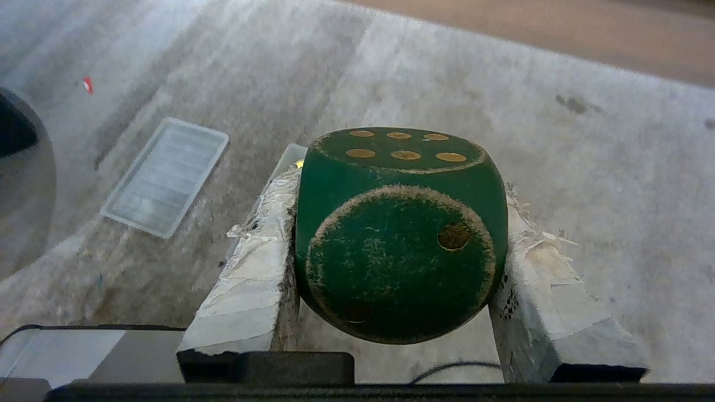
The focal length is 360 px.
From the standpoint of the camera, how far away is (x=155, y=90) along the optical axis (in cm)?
93.8

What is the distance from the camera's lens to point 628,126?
31.87 inches

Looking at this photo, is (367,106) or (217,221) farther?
(367,106)

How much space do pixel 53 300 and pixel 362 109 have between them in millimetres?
766

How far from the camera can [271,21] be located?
102.7cm

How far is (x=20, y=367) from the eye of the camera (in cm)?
41.9

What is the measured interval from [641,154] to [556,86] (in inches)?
9.48

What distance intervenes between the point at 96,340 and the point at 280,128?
568 millimetres

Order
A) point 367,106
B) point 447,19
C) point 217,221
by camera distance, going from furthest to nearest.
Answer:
point 447,19, point 367,106, point 217,221

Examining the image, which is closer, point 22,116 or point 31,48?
point 22,116

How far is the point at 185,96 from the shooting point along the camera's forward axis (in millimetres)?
924

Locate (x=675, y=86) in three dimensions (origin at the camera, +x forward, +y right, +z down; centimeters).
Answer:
(85.2, 76.2, -28.0)

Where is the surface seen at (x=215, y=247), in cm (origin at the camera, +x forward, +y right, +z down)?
(74.4, -29.5, 9.3)

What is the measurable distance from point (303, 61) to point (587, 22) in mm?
773

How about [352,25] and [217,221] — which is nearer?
[217,221]

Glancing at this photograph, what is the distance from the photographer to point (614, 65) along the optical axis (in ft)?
2.92

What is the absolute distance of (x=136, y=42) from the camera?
1.02 meters

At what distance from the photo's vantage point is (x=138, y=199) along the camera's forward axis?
0.80 metres

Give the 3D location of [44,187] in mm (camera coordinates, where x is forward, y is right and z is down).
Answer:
(833, -731, -36)

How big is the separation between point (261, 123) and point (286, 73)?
0.16 meters

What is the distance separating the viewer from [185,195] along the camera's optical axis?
79.7cm

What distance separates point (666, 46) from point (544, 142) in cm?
46.6

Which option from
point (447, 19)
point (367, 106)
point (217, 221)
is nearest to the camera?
point (217, 221)
